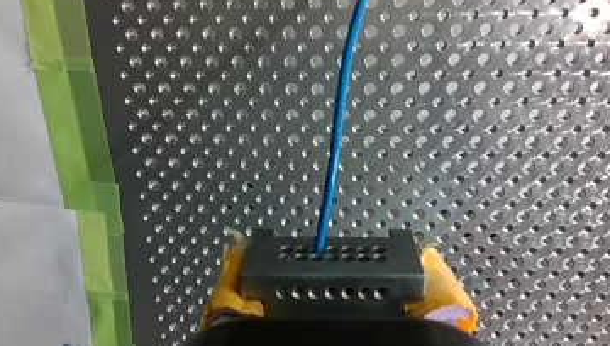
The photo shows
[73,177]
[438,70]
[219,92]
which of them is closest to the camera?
[438,70]

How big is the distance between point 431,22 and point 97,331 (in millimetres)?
406

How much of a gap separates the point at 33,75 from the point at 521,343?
460 millimetres

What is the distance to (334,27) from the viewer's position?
0.37 metres

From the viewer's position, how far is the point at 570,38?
1.156ft

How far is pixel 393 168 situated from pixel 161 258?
219 mm

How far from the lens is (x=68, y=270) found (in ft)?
1.56

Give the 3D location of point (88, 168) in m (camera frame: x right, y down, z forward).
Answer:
(-0.181, -0.003, 0.437)

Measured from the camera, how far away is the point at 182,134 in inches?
16.35

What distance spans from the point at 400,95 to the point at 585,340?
0.26 metres

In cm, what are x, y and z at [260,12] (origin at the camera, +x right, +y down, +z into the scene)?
(-3.2, -11.6, 37.7)

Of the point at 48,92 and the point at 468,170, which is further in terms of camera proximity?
the point at 48,92

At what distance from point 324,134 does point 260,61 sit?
0.07m

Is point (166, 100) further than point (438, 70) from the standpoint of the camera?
Yes

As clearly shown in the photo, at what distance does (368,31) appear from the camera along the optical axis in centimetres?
37.1

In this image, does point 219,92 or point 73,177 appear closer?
point 219,92

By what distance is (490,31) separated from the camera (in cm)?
35.8

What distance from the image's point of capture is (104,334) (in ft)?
1.61

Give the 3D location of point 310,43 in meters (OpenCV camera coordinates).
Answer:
(0.005, -0.095, 0.379)

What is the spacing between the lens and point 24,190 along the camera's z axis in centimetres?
45.4

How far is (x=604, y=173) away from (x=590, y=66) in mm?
81

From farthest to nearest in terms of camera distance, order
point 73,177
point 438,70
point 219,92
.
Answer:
point 73,177
point 219,92
point 438,70

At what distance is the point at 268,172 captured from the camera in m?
0.41
